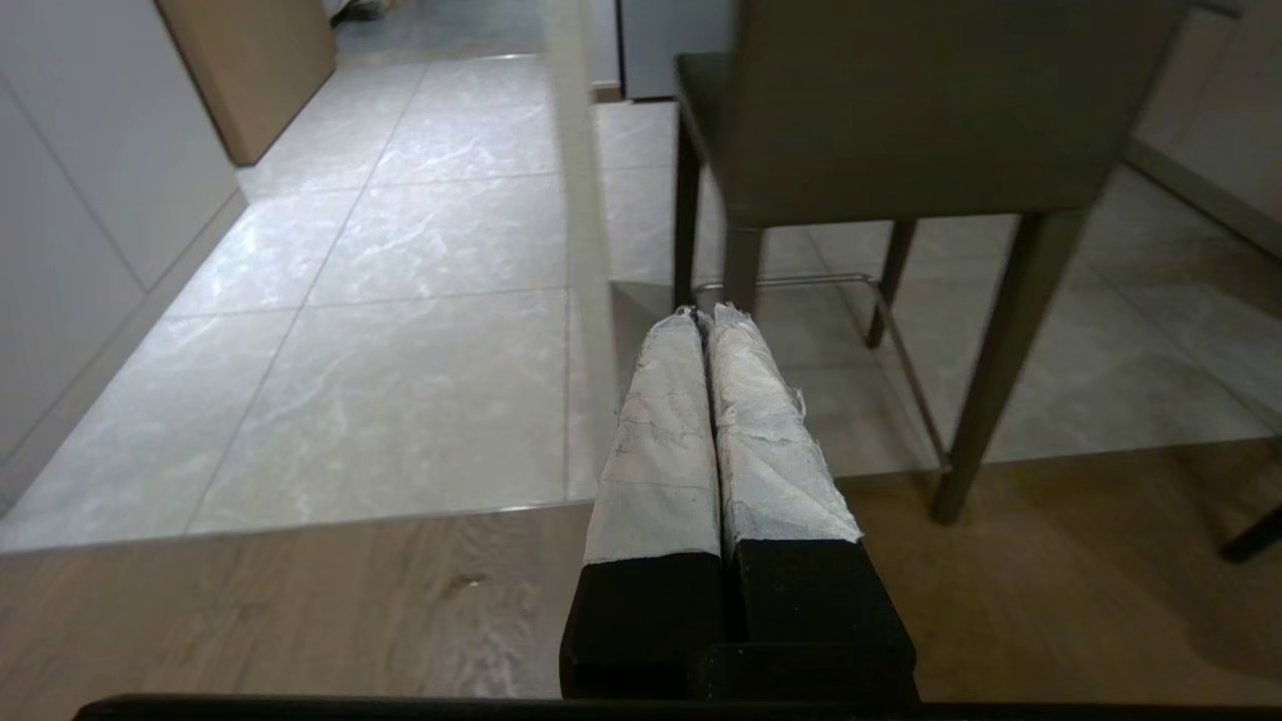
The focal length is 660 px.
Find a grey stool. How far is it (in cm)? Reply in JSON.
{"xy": [901, 111], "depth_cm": 57.2}
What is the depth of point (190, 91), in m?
1.664
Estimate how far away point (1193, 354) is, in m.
1.281
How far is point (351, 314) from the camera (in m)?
1.468
